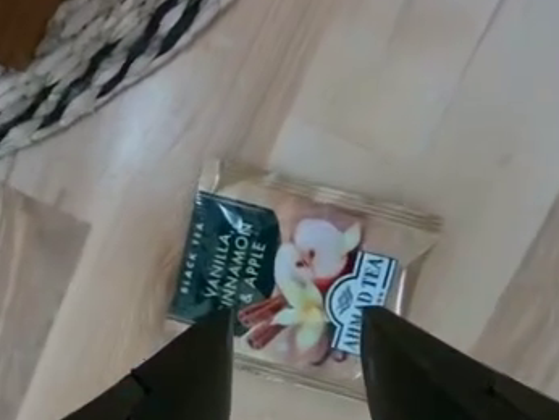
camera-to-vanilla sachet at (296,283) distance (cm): 16.9
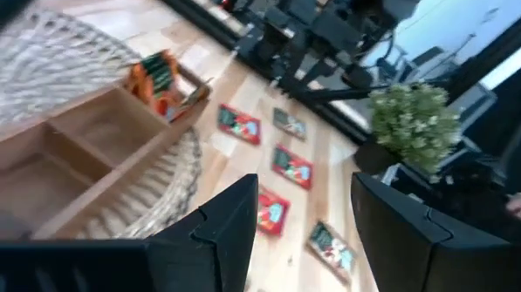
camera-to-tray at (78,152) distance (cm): 22.7
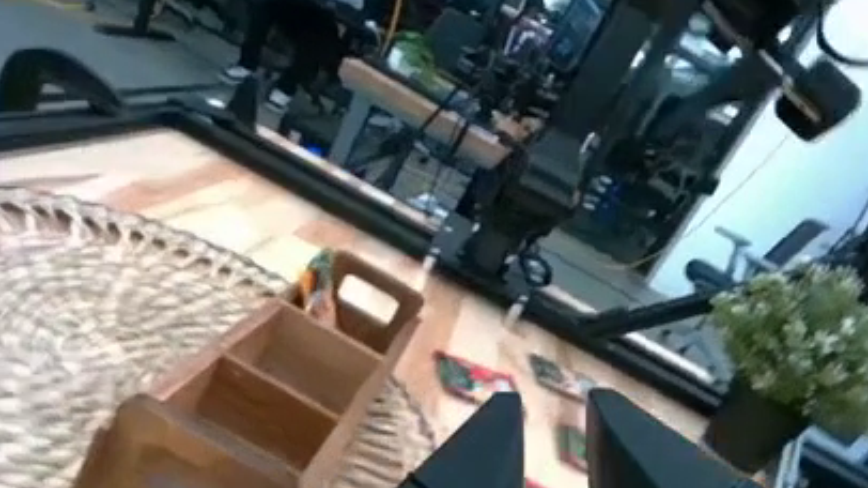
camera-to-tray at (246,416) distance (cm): 32.4
